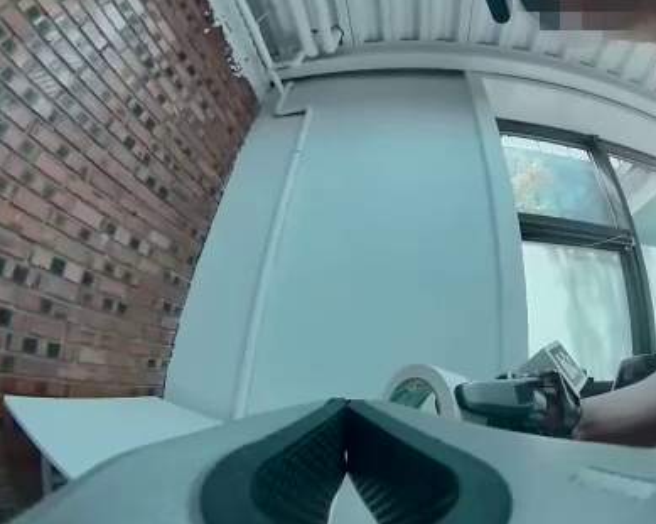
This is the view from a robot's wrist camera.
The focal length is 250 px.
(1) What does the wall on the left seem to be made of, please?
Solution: Brick
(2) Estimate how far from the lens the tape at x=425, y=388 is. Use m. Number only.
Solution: 0.247
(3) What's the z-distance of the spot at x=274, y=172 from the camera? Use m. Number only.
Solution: 1.270
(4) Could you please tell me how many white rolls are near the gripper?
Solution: There is one white roll.
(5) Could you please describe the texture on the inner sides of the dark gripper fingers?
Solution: A fine, ridged grid texture
